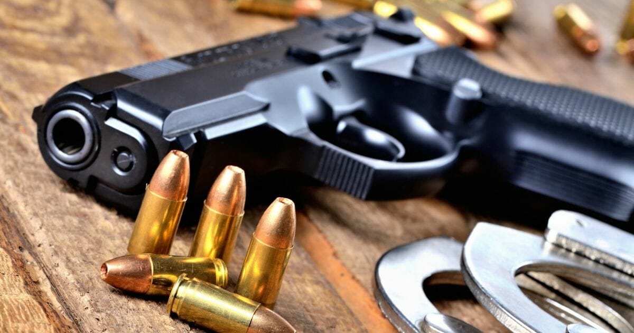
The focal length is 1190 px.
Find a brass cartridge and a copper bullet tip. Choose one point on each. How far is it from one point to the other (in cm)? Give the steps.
Brass cartridge: pixel (160, 272), depth: about 27.4 cm
Copper bullet tip: pixel (129, 273), depth: about 27.1 cm
Gap across the image: about 0.7 cm
Depth gap = 27.4 - 27.1 = 0.3 cm
Straight-line distance = sqrt(gap across the image^2 + depth gap^2) = sqrt(0.7^2 + 0.3^2) = 0.8 cm
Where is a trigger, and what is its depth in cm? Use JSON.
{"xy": [367, 140], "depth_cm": 35.1}
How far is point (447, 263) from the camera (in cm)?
31.7
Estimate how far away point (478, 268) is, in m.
0.290
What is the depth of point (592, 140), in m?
0.343
